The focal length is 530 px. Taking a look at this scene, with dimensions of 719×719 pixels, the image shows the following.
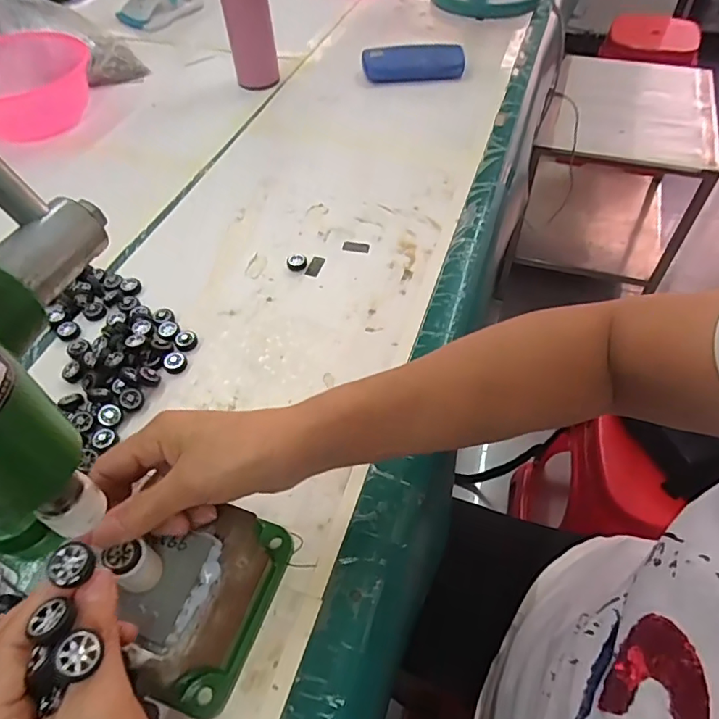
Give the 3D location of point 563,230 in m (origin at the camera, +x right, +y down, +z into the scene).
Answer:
(0.569, -0.361, 1.482)

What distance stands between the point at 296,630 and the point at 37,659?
151 mm

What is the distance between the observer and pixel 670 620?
0.238m

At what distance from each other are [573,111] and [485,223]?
82.9cm

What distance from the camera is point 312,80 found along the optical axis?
0.754 m

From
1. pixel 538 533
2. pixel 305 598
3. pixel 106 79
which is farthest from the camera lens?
pixel 106 79

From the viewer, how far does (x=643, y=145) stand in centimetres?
120.9

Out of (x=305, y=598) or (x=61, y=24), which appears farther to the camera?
(x=61, y=24)

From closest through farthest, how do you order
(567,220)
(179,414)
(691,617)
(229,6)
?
(691,617), (179,414), (229,6), (567,220)

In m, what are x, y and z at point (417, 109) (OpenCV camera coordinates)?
(0.078, -0.337, 0.717)

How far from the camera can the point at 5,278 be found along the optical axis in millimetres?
193

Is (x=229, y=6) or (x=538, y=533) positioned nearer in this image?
(x=538, y=533)

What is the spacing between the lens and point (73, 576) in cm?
24.2

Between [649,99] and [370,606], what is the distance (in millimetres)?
1440

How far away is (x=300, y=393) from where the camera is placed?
450mm

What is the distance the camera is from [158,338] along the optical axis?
47.5 centimetres

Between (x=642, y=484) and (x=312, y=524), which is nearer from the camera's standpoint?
(x=312, y=524)

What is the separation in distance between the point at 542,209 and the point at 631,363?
1248mm

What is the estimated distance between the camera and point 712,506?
0.803ft

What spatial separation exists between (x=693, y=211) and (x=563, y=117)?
394 millimetres

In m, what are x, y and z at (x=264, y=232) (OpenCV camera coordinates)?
(-0.103, -0.138, 0.577)

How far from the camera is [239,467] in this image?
0.961 feet

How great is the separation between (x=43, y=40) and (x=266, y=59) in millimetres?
304
